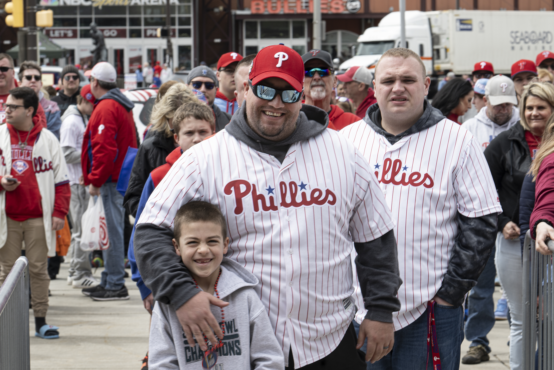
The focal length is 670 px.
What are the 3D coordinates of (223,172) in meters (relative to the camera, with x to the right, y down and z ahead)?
(-0.20, -0.05, 2.58)

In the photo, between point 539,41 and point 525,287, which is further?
point 539,41

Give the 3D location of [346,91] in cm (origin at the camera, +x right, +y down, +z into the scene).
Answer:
(81, -108, 770)

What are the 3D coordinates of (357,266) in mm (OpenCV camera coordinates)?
(343, 348, 2863)

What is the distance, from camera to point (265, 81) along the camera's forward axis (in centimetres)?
260

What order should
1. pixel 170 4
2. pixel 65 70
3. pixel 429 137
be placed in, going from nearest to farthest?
pixel 429 137 < pixel 65 70 < pixel 170 4

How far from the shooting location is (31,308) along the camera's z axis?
689cm

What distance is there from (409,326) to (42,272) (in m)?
3.94

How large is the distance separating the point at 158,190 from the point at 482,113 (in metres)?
4.62

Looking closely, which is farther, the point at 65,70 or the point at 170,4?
the point at 170,4

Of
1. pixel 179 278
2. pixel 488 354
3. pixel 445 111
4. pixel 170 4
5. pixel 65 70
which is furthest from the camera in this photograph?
pixel 170 4

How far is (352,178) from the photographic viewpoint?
8.89 ft

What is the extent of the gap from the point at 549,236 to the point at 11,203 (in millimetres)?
4594

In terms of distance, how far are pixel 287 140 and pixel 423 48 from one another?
27029mm

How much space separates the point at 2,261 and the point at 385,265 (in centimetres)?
446

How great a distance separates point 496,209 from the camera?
3.24m

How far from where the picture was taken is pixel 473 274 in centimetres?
321

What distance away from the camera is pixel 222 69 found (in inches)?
258

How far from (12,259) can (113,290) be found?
157cm

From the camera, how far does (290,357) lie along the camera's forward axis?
2.60m

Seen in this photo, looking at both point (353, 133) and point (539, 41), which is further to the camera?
point (539, 41)

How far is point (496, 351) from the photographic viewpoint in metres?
5.81

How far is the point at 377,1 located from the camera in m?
41.8
